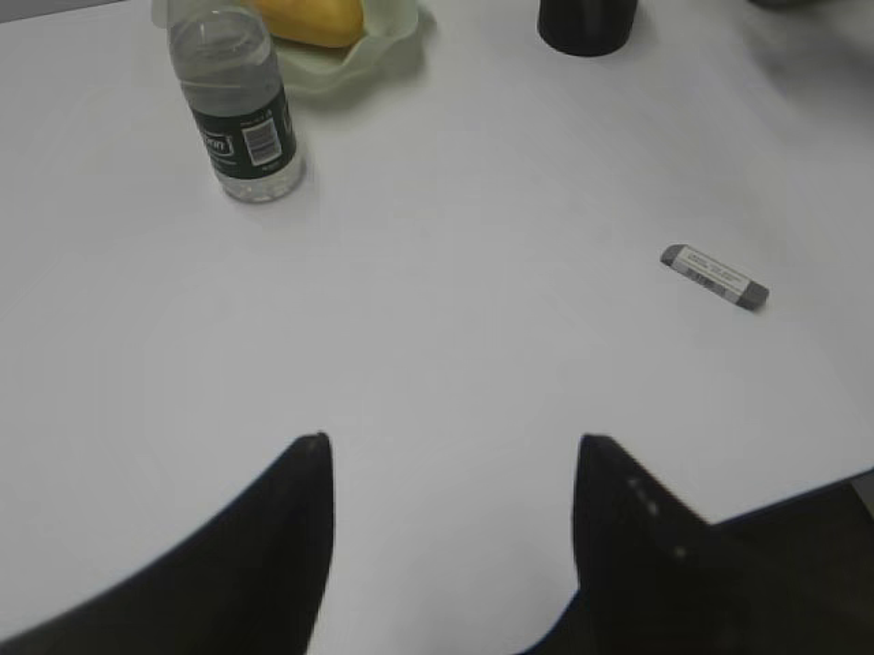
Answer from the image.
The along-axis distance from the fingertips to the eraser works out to 12 inches.
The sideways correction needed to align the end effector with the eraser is 6 inches to the right.
